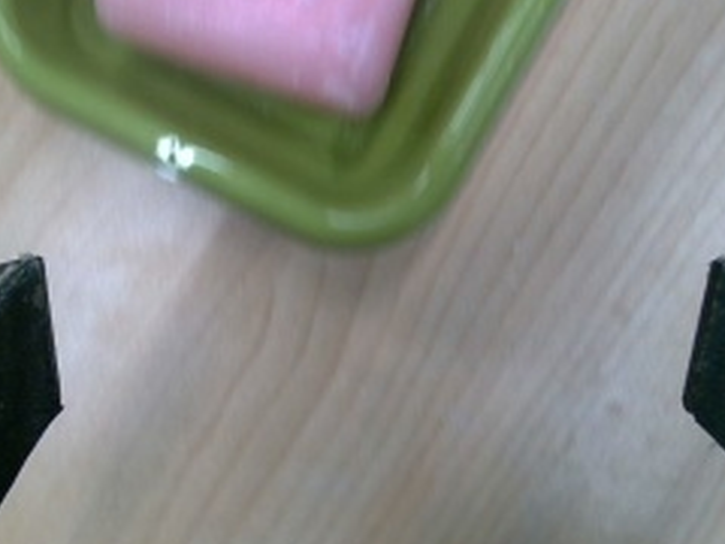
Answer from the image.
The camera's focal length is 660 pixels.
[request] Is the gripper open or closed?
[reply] It's open
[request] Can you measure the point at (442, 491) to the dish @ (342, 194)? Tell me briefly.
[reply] Roughly 3.4 inches.
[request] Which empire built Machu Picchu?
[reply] The Inca Empire
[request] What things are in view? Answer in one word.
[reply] Dish, soap, table, gripper
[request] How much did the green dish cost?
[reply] Can't tell from the photo
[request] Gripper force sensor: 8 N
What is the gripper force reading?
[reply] The gripper force reading is 8 N.
